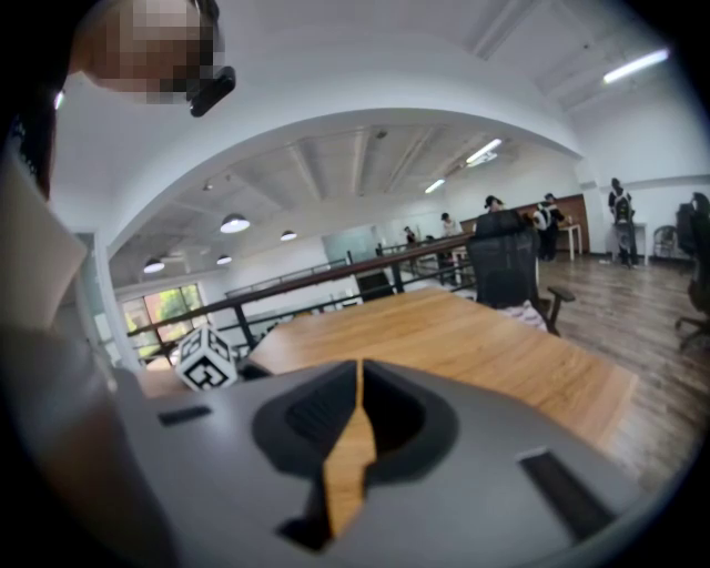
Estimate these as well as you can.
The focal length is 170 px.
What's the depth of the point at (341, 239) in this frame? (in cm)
634 cm

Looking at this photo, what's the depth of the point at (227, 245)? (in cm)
542 cm

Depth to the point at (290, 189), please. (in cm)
455 cm

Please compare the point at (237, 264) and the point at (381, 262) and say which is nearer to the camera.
the point at (381, 262)

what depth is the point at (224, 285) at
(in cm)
540 cm

